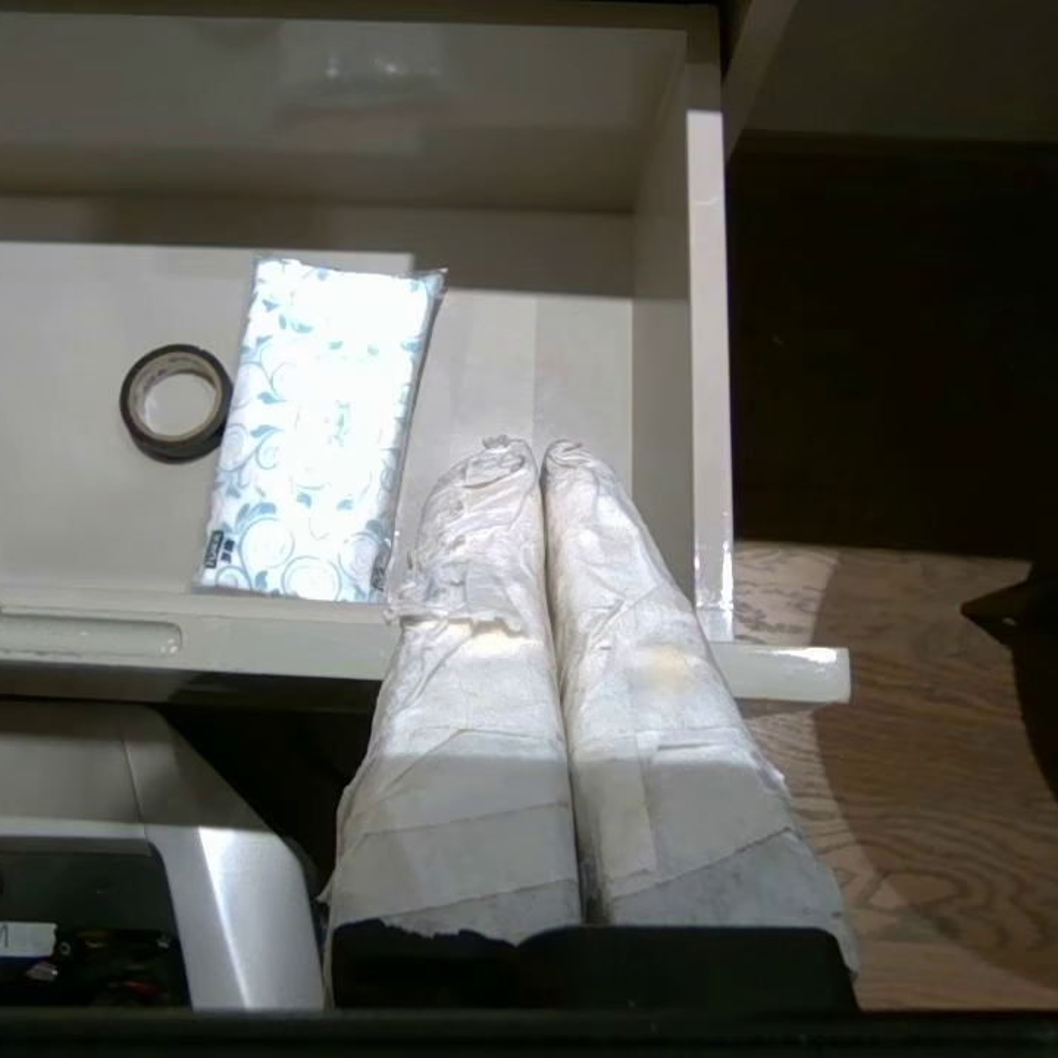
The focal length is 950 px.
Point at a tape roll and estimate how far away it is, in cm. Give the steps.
Pixel: (172, 362)
Endpoints: (176, 344), (176, 462)
Size in the image = 462 - 344 = 118 px
Real size ≈ 7.0 cm
Distance = focal length · real size / size in the image = 950 · 7.0 / 118 = 56.4 cm
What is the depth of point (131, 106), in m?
0.496
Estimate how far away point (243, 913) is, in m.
0.609
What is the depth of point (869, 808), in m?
0.853
